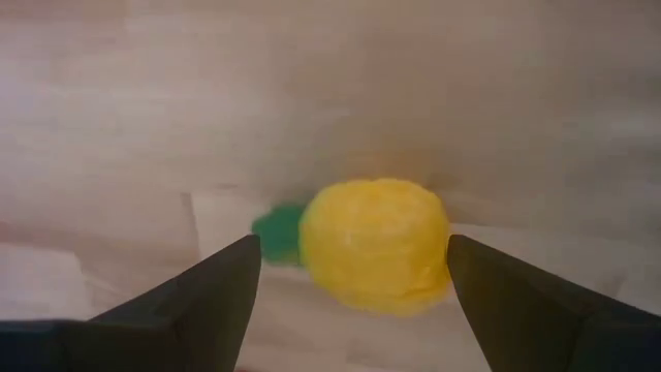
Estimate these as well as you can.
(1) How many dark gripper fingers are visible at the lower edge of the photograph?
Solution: Two gripper fingers
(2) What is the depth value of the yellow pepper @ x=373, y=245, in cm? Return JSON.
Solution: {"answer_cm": 12.0}
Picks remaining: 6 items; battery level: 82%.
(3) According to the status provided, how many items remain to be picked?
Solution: There are 6 items remaining to be picked.
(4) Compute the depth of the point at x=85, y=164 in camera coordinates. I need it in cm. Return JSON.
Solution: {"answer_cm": 16.2}
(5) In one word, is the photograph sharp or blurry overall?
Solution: Blurry
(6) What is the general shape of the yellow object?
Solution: Rounded and slightly lumpy
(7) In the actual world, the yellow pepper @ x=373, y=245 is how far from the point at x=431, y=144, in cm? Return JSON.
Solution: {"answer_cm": 4.6}
